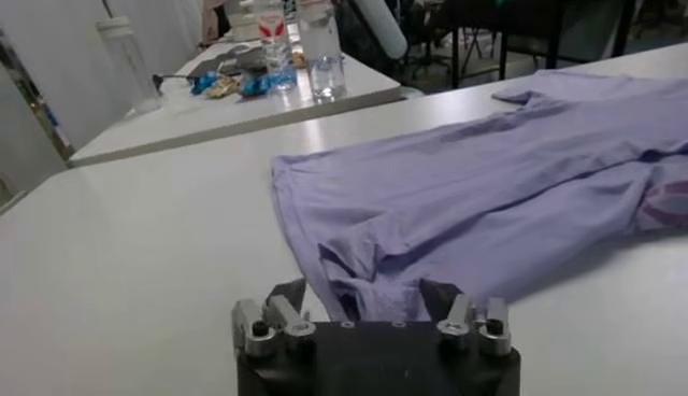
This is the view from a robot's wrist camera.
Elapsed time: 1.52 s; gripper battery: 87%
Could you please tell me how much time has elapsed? 1.52 s
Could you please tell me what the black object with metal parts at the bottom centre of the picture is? It is the gripper that the camera is looking over.
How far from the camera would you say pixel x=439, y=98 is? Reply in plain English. 543 millimetres.
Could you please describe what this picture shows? A black gripper is positioned by a rumpled light purple garment on a white table, with clear bottles and small wrapped items on another white table behind it.
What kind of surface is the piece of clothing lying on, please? A white tabletop.
